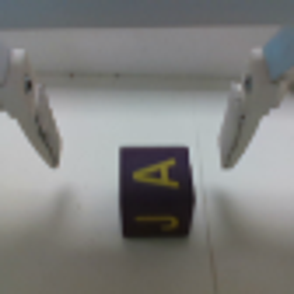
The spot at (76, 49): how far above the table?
21 mm.
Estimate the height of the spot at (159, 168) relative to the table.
34 mm.
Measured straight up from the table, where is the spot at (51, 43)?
25 mm.
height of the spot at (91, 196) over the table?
0 mm.
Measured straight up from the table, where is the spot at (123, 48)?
23 mm.
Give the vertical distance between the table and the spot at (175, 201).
31 mm.
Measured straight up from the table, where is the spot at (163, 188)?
33 mm.
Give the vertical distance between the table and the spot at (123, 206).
29 mm.
